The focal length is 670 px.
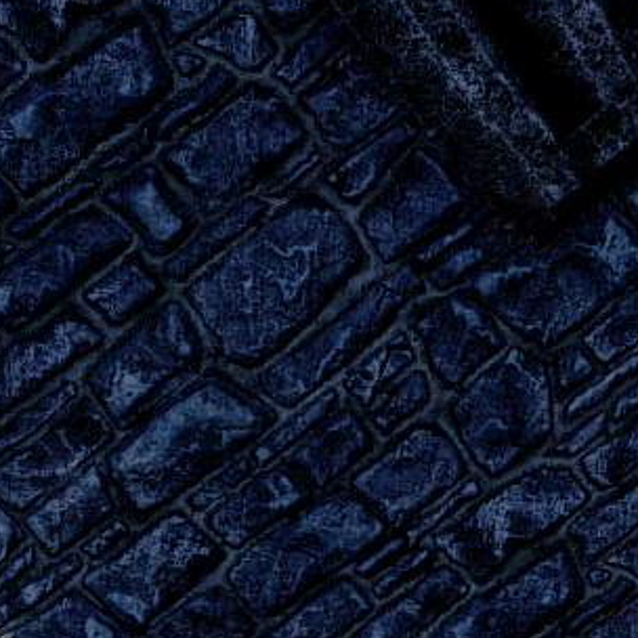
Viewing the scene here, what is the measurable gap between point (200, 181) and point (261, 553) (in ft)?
6.60

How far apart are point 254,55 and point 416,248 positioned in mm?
1254

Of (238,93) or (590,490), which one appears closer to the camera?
(238,93)

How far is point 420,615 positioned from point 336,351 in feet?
5.31

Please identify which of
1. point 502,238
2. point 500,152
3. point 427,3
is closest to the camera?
point 427,3

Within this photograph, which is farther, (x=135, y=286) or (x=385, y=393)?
(x=385, y=393)

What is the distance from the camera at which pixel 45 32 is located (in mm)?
3097

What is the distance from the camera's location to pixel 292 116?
331cm

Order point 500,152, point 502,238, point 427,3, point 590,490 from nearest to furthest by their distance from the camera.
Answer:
point 427,3 < point 500,152 < point 502,238 < point 590,490

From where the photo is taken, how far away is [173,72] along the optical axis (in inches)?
126

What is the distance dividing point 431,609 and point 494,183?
93.8 inches

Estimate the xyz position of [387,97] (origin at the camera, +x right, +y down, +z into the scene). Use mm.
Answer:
(332, -1105, 3358)

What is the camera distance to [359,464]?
12.0 feet

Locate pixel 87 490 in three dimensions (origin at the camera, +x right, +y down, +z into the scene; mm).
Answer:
(-1224, 897, 3480)

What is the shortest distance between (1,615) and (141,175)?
2.54 meters

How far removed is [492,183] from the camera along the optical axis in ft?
11.2

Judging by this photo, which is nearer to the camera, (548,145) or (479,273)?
(548,145)

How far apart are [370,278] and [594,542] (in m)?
2.03

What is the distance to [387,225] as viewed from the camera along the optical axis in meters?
3.46

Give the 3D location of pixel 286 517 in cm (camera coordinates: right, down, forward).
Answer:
(-18, 108, 365)

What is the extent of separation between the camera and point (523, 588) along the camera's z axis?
3.91 metres

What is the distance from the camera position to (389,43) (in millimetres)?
3217

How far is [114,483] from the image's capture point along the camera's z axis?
3494mm
